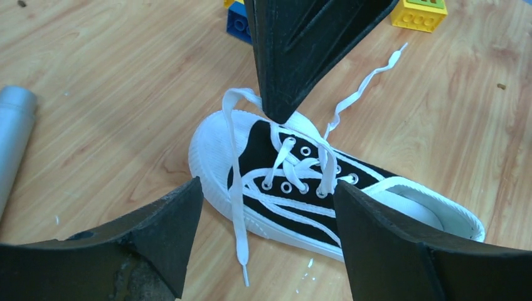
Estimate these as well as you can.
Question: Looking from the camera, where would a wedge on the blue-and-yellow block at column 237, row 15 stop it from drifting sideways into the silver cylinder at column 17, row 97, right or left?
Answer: Left

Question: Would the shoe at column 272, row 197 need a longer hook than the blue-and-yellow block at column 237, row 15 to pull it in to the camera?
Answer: No

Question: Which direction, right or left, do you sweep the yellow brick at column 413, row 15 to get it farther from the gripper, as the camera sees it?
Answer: Right

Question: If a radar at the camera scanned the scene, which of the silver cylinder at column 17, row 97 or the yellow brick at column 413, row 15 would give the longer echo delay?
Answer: The yellow brick

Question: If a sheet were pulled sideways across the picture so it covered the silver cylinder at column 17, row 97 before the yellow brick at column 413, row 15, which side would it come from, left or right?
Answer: Left

